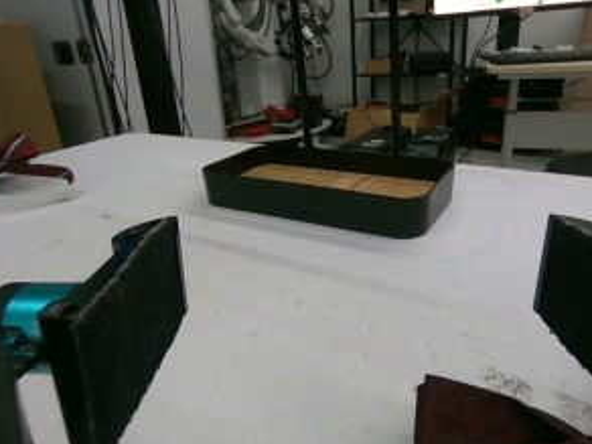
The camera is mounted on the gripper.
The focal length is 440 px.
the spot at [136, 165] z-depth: 52.7 centimetres
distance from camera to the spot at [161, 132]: 151.0 centimetres
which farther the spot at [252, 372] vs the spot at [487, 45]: The spot at [487, 45]
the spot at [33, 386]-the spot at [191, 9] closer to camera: The spot at [33, 386]
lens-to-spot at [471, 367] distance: 18.2 centimetres
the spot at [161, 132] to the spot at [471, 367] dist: 147.5 centimetres
